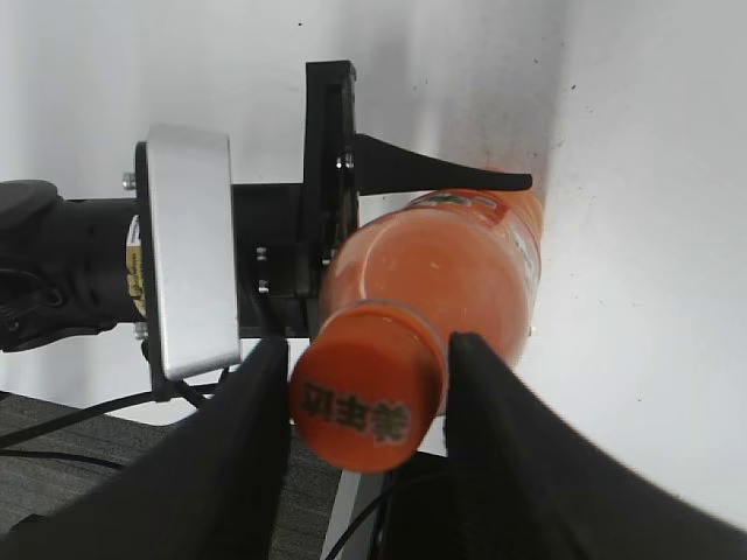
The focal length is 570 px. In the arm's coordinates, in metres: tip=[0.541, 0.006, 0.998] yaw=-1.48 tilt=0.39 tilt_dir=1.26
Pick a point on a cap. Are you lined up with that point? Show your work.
Cap: at (368, 403)
Spot straight below the gripper: (370, 379)
Gap right in the image ≈ 0.004 m
Gap up in the image ≈ 0.004 m
Image right, in the arm's axes = (cos(yaw), sin(yaw)) = (cos(-1.48), sin(-1.48)) = (0.091, -0.996)
Image up, in the arm's axes = (-sin(yaw), cos(yaw)) = (0.996, 0.091)
Move = gap right * image right + gap up * image up = 0.004 * (0.091, -0.996) + 0.004 * (0.996, 0.091) = (0.004, -0.004) m
New position = tip + move = (0.541, 0.006) + (0.004, -0.004) = (0.545, 0.002) m
Length of the move = sqrt(0.004^2 + (-0.004)^2) = 0.006 m
Lined up (within 0.02 m)? 0.006 < 0.02, so yes
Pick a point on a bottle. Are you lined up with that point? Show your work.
Bottle: at (455, 258)
Spot straight below the gripper: (370, 379)
Gap right in the image ≈ 0.011 m
Gap up in the image ≈ 0.019 m
Image right, in the arm's axes = (cos(yaw), sin(yaw)) = (cos(-1.48), sin(-1.48)) = (0.091, -0.996)
Image up, in the arm's axes = (-sin(yaw), cos(yaw)) = (0.996, 0.091)
Move = gap right * image right + gap up * image up = 0.011 * (0.091, -0.996) + 0.019 * (0.996, 0.091) = (0.020, -0.009) m
New position = tip + move = (0.541, 0.006) + (0.020, -0.009) = (0.561, -0.003) m
Length of the move = sqrt(0.020^2 + (-0.009)^2) = 0.022 m
Lined up (within 0.02 m)? 0.022 >= 0.02, so no
